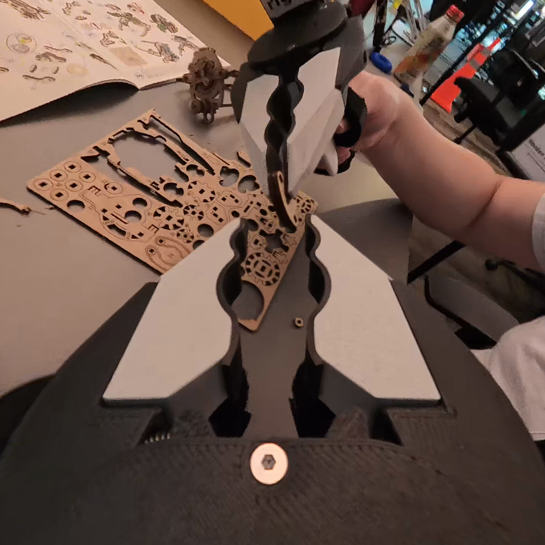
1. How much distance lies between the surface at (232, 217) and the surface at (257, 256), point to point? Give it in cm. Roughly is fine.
approx 4 centimeters
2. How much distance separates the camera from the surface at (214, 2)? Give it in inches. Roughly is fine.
The depth is 18 inches.
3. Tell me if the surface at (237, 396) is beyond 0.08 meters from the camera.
Yep
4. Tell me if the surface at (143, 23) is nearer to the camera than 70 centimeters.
Yep
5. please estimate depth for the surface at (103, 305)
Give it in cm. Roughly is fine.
19 centimeters.
